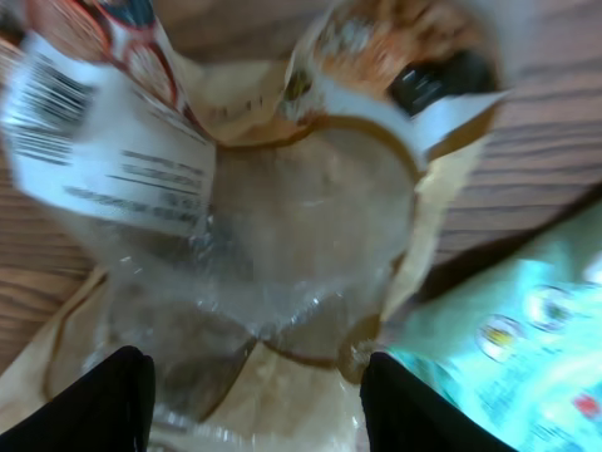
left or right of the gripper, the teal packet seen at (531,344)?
Right.

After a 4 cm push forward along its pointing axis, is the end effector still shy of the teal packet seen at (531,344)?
No.

